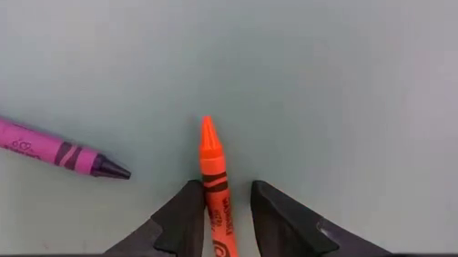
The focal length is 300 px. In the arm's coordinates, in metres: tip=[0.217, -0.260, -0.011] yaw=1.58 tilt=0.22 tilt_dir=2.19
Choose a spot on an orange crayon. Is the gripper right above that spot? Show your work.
Orange crayon: at (215, 192)
Where the gripper would land: (226, 195)
Error right in the image ≈ -0.006 m
Error up in the image ≈ 0.004 m
Image right, in the arm's axes = (cos(yaw), sin(yaw)) = (cos(1.58), sin(1.58)) = (-0.009, 1.000)
Image up, in the arm's axes = (-sin(yaw), cos(yaw)) = (-1.000, -0.009)
Move = error right × image right + error up × image up = -0.006 × (-0.009, 1.000) + 0.004 × (-1.000, -0.009) = (-0.004, -0.006) m
New position = tip + move = (0.217, -0.260) + (-0.004, -0.006) = (0.213, -0.266) m
Length of the move = √((-0.004)² + (-0.006)²) = 0.007 m
Lined up (within 0.02 m)? 0.007 < 0.02, so yes
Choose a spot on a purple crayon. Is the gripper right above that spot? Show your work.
Purple crayon: at (6, 135)
Where the gripper would land: (226, 195)
Error right in the image ≈ -0.073 m
Error up in the image ≈ 0.025 m
Image right, in the arm's axes = (cos(yaw), sin(yaw)) = (cos(1.58), sin(1.58)) = (-0.009, 1.000)
Image up, in the arm's axes = (-sin(yaw), cos(yaw)) = (-1.000, -0.009)
Move = error right × image right + error up × image up = -0.073 × (-0.009, 1.000) + 0.025 × (-1.000, -0.009) = (-0.024, -0.073) m
New position = tip + move = (0.217, -0.260) + (-0.024, -0.073) = (0.193, -0.333) m
Length of the move = √((-0.024)² + (-0.073)²) = 0.077 m
Lined up (within 0.02 m)? 0.077 ≥ 0.02, so no
